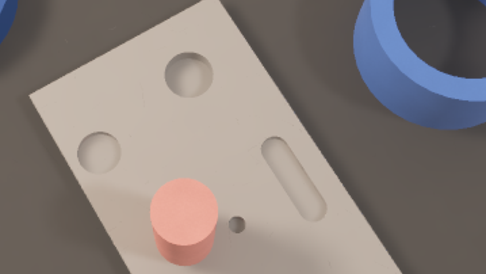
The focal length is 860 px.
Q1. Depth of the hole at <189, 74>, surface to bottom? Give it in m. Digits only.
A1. 0.010

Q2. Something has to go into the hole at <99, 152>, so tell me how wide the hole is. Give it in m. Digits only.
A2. 0.023

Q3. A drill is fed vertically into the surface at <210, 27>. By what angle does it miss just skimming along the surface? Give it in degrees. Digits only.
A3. 90

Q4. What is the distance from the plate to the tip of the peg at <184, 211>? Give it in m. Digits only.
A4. 0.062

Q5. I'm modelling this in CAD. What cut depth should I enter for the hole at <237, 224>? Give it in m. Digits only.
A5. 0.006

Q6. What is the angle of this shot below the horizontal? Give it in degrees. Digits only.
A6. 73

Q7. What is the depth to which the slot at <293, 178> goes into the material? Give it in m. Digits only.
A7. 0.004

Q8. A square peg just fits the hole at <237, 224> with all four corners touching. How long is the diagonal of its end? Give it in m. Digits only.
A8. 0.009

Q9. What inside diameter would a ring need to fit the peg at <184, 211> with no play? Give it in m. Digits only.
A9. 0.030

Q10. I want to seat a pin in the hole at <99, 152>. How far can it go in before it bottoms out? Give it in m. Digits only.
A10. 0.005

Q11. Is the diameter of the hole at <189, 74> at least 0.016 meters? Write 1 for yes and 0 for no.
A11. 1

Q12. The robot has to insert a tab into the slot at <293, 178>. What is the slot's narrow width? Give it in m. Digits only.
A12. 0.015

